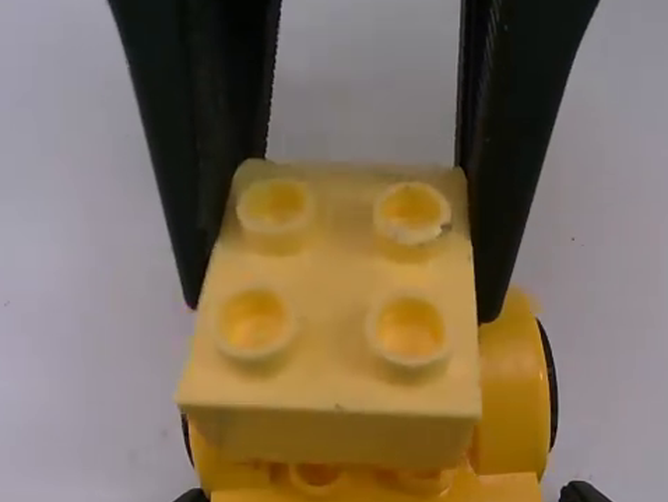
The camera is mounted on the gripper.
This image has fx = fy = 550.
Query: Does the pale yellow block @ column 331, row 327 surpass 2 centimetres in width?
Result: yes
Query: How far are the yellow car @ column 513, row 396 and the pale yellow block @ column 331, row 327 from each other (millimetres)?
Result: 34
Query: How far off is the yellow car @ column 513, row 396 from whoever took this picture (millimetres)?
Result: 83
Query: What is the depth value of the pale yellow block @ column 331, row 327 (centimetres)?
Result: 6
